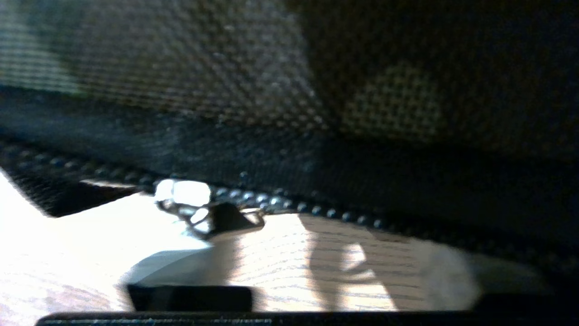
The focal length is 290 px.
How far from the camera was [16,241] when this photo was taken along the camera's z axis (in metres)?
0.330

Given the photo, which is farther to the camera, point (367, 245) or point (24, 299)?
point (24, 299)

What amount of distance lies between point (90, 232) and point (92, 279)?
5.7cm

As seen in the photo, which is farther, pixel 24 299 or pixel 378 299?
pixel 24 299

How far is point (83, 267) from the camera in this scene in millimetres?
308

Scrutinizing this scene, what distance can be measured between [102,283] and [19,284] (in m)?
0.134

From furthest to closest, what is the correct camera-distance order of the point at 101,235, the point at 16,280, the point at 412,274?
the point at 16,280 → the point at 101,235 → the point at 412,274

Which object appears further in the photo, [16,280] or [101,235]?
[16,280]

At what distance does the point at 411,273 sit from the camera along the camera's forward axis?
204 millimetres

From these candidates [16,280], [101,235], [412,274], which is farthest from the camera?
[16,280]

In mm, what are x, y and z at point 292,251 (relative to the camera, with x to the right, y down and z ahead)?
(2, 68, 228)

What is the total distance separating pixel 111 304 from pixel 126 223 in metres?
0.106

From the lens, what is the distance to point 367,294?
0.715ft

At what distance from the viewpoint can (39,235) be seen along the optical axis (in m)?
0.317

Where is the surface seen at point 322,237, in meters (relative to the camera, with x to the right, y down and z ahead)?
(0.024, 0.055, 0.217)

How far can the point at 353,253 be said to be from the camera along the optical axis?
0.700ft

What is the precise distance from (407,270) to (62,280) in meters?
0.361

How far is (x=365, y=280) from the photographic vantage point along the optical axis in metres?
0.216

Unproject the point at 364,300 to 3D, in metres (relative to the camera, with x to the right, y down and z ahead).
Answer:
(0.056, 0.104, 0.220)

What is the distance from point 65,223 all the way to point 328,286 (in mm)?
273

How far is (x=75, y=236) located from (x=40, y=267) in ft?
0.263

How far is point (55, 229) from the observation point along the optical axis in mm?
307

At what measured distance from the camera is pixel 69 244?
0.307 m
